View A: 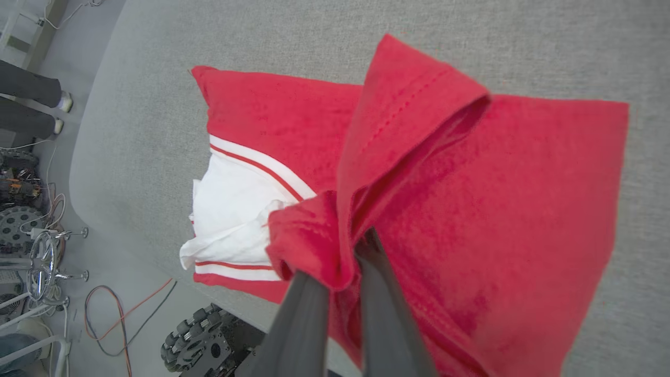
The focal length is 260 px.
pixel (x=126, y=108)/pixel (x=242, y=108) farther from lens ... Pixel (x=126, y=108).
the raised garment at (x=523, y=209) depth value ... 12.7 centimetres.
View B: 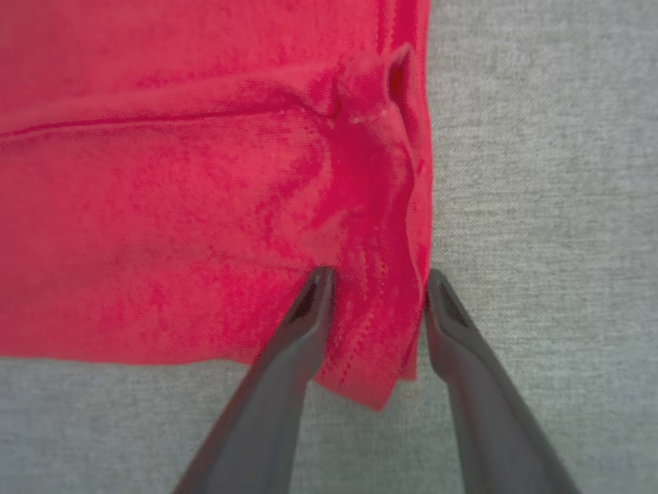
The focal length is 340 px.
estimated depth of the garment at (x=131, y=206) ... 10.3 centimetres.
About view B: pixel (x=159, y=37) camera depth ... 10.0 centimetres.
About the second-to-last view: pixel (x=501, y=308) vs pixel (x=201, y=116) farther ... Pixel (x=201, y=116).
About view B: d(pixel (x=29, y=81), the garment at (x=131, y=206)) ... 5.0 centimetres.
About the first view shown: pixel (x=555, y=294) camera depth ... 11.8 centimetres.
